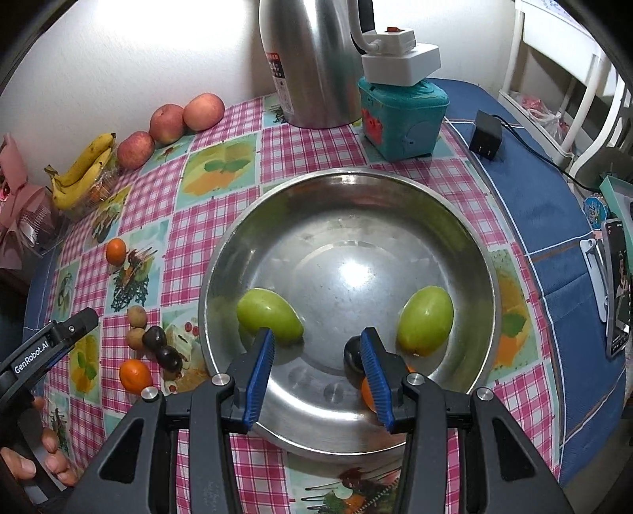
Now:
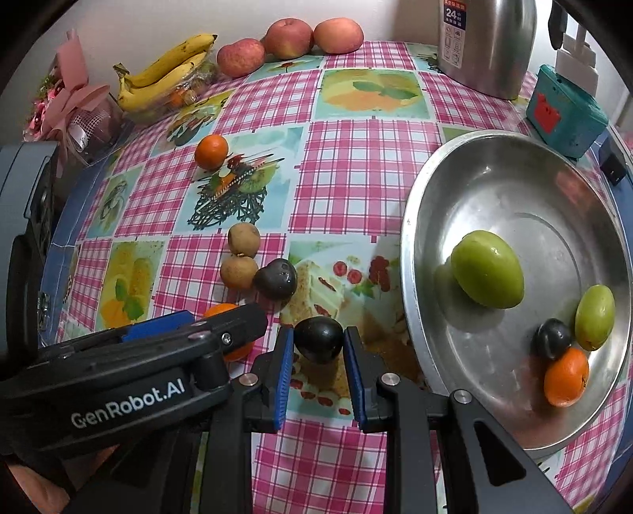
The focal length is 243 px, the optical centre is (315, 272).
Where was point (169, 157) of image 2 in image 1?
[95, 253]
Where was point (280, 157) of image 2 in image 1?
[155, 249]
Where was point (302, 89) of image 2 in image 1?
[171, 181]
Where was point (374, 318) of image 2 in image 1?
hidden
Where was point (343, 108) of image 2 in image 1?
[194, 195]
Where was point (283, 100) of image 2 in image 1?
[159, 195]
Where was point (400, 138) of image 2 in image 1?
[228, 212]
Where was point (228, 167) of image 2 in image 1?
[128, 261]
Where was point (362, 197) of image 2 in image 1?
[199, 272]
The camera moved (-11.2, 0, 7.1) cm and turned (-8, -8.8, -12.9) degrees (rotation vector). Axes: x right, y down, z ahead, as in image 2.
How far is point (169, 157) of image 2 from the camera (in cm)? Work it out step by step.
In image 1: (95, 253)
Lens distortion: too large to triangulate
Depth by eye ~ 24.9 cm
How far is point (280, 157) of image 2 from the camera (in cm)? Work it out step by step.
In image 1: (155, 249)
Lens distortion: too large to triangulate
Depth by eye ~ 19.9 cm
